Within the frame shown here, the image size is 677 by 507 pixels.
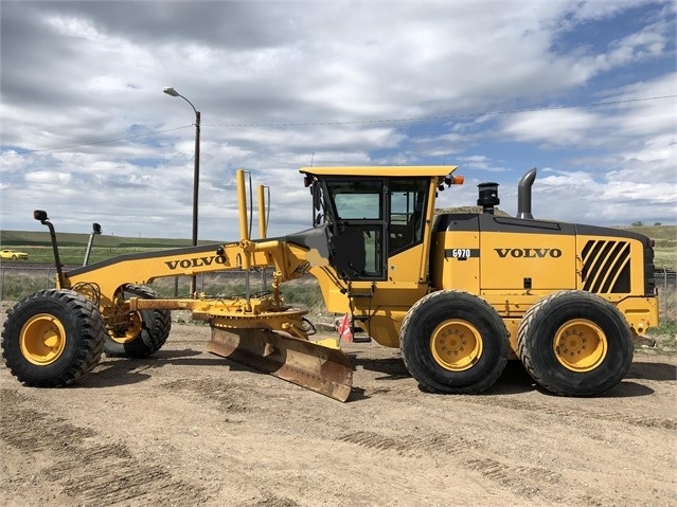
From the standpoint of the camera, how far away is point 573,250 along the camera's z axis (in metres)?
7.12

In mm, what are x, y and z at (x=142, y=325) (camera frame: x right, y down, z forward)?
(-2923, 1075, 8445)

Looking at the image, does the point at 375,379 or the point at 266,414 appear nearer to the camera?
the point at 266,414

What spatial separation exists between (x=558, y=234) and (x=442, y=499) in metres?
4.36

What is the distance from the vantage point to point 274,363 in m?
7.41

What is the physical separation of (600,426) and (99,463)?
14.7 ft

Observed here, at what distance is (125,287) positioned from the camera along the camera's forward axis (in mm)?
8422

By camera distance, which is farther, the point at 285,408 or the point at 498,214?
the point at 498,214

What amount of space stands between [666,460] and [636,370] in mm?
3818

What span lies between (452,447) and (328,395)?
1872 mm

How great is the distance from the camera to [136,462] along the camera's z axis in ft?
14.1

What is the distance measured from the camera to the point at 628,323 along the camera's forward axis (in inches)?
277

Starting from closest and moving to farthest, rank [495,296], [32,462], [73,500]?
[73,500] < [32,462] < [495,296]

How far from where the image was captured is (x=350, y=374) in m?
6.23

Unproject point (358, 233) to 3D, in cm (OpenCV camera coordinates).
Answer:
(25, -25, 715)

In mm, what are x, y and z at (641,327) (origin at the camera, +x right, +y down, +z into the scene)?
(3806, 932, 7113)

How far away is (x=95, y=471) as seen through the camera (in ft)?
13.6

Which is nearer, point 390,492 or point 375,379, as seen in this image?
point 390,492

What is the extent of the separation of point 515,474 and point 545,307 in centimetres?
270

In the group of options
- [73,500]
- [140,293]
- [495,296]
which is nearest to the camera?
[73,500]

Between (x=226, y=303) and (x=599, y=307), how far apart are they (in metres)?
4.60

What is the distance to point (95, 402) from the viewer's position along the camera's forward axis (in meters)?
6.00

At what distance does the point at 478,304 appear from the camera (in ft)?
21.3
